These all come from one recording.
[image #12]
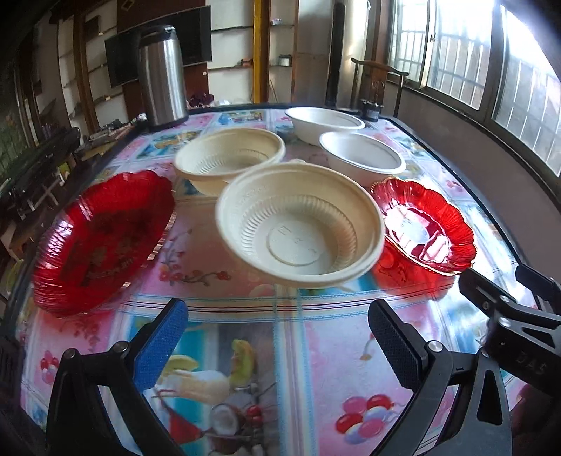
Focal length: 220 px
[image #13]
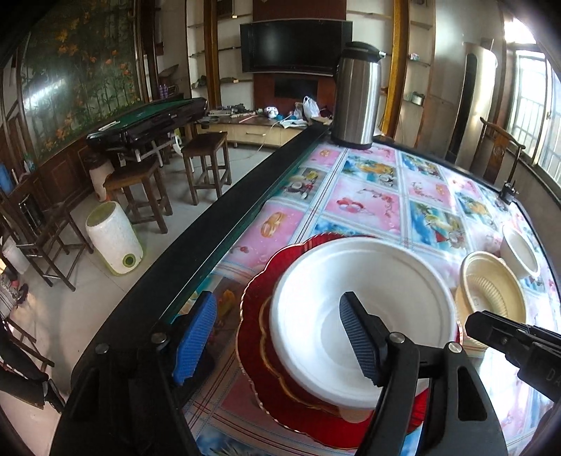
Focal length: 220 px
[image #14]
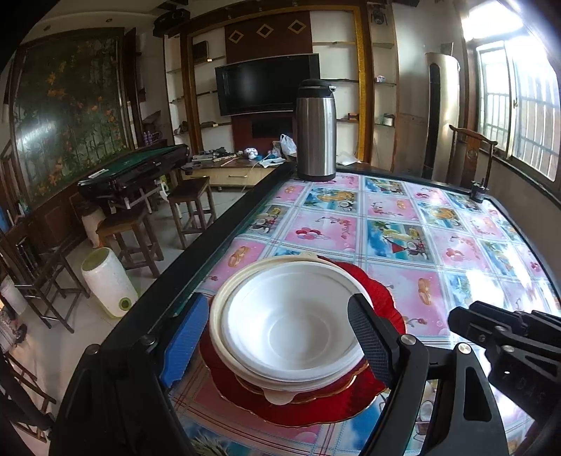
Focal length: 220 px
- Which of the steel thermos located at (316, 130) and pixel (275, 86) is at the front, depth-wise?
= steel thermos located at (316, 130)
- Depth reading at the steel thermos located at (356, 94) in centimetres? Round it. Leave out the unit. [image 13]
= 44
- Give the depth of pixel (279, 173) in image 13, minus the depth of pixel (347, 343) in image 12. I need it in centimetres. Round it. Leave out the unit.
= 25
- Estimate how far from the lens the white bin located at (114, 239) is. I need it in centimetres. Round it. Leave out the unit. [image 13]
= 97
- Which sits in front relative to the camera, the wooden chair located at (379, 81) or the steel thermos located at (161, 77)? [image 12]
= steel thermos
